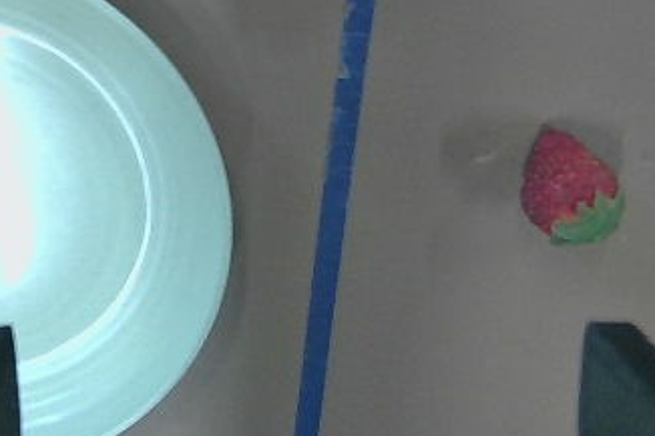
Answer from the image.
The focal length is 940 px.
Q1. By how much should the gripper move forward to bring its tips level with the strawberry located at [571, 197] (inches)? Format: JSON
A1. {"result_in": 5.9}

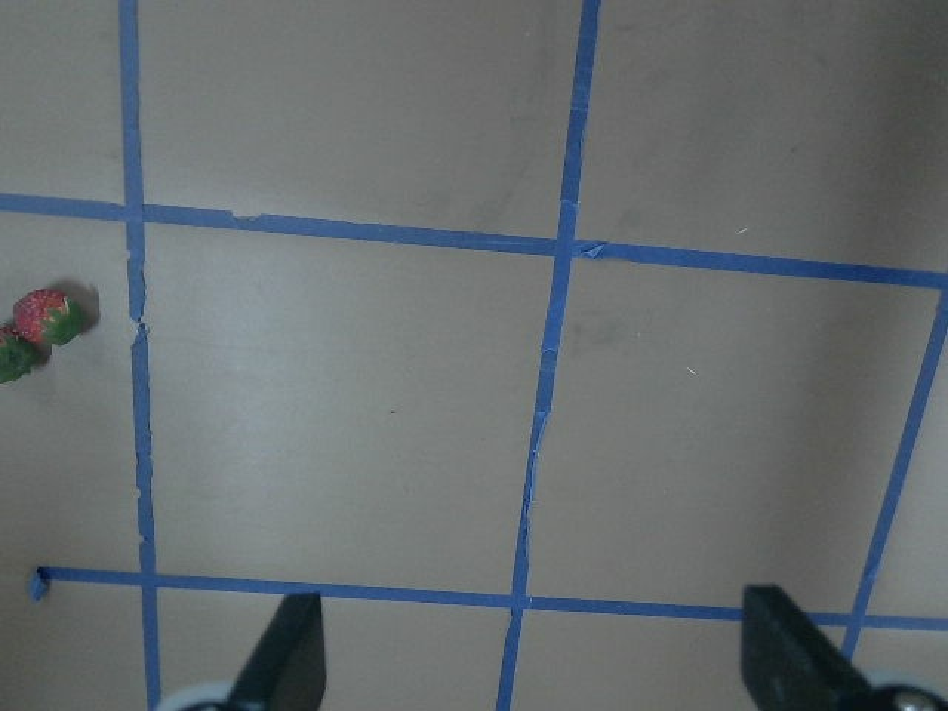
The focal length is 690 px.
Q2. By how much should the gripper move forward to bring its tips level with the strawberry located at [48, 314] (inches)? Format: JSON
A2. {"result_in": 8.5}

